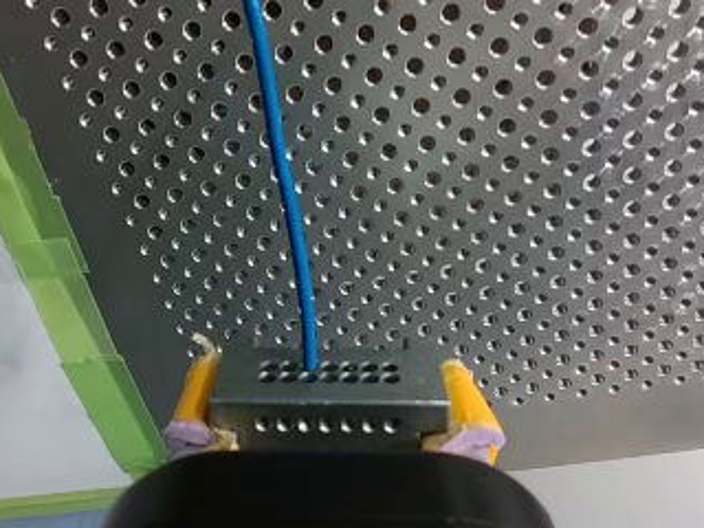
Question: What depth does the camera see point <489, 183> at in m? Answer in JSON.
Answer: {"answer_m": 0.362}

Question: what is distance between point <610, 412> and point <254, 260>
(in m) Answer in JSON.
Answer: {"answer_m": 0.256}

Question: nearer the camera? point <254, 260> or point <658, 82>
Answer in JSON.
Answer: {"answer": "point <658, 82>"}

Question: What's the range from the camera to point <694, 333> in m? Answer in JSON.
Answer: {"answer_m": 0.409}

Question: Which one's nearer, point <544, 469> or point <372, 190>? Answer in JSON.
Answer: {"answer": "point <372, 190>"}

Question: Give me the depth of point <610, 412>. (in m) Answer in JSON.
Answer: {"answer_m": 0.446}

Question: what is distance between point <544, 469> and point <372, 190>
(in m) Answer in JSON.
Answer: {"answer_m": 0.255}

